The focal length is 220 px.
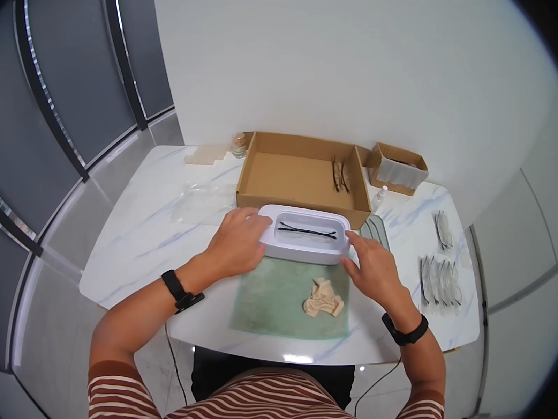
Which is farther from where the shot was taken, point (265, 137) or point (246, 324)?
point (265, 137)

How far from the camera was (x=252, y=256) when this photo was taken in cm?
36.7

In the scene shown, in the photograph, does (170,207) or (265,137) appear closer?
(170,207)

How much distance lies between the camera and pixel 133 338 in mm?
218

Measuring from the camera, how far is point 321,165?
0.678 m

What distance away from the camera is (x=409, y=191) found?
0.622 meters

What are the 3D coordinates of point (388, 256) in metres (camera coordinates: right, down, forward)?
(0.191, 0.080, 0.334)

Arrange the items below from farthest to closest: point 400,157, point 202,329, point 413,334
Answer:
point 400,157 > point 202,329 > point 413,334

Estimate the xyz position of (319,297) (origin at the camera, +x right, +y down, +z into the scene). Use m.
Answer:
(0.087, 0.182, 0.418)

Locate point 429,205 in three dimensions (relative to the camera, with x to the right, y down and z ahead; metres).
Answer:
(0.537, -0.016, 0.625)

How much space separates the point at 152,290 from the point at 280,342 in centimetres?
26.5

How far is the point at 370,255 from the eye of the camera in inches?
12.98

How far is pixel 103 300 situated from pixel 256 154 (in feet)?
2.082

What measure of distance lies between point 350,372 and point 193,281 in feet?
1.713

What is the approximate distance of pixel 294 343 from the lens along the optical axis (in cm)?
37.3

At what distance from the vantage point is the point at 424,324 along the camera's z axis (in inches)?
10.72

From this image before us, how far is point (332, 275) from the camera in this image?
0.466 m

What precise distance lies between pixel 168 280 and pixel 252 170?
0.419 m

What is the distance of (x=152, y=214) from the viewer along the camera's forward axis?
0.517 m

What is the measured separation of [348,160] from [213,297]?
56.1 cm

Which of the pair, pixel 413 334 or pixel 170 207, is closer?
pixel 413 334

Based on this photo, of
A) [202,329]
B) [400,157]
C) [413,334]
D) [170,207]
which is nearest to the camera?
[413,334]

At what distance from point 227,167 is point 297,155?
0.745 feet
